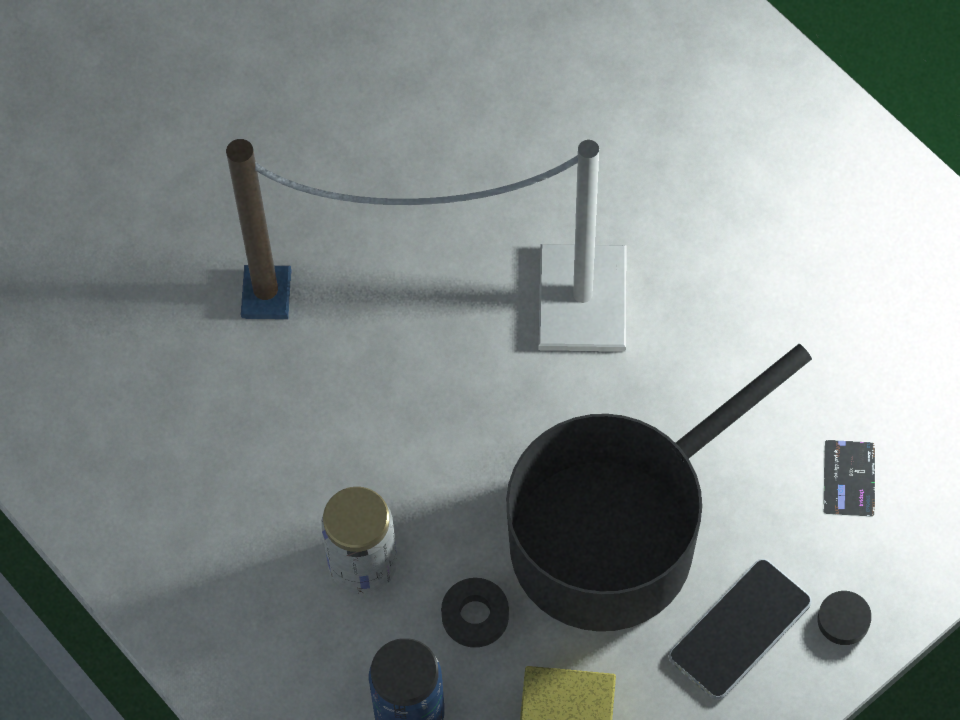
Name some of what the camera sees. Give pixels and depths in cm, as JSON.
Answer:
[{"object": "card", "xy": [849, 478], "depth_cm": 290.5}, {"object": "jar", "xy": [359, 540], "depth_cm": 274.4}]

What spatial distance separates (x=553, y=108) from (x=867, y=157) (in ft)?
1.183

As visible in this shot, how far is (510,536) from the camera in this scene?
2.789 metres

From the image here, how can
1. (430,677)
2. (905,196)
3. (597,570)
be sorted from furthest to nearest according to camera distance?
(905,196) → (597,570) → (430,677)

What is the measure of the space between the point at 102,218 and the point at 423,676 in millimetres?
710

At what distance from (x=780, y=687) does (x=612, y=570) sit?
21.4 cm

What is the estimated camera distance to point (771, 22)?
3160 mm

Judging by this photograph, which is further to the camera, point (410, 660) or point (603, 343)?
point (603, 343)

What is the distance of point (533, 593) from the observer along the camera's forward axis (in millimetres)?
2824

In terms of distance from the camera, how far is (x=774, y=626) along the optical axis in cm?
282.5

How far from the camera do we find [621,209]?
305.4 cm

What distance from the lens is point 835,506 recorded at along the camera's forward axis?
9.484 ft

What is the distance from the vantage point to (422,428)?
2.939 m

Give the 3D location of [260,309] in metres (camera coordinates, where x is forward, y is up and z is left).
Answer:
(2.989, 0.055, 0.241)

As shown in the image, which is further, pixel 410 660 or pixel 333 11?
pixel 333 11

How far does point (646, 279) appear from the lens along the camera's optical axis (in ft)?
9.891

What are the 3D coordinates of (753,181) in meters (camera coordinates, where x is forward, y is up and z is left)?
(3.067, 0.201, -0.308)

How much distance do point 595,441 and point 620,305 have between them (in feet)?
0.621
